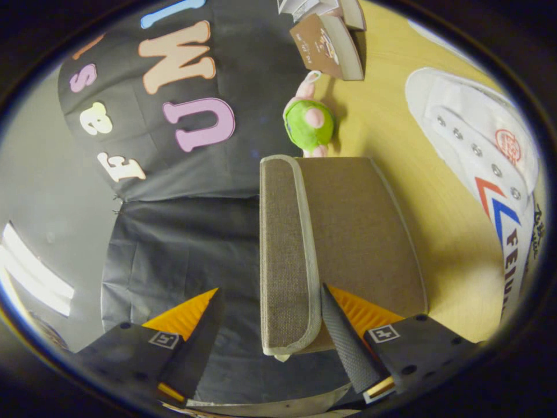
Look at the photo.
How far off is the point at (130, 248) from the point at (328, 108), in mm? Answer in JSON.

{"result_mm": 1319}

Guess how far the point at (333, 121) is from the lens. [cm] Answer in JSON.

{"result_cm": 39.5}

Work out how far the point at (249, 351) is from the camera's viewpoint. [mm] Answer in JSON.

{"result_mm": 601}

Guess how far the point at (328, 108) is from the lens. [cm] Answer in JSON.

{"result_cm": 37.2}

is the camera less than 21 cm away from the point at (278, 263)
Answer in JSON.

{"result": true}

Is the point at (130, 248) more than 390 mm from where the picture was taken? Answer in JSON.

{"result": true}

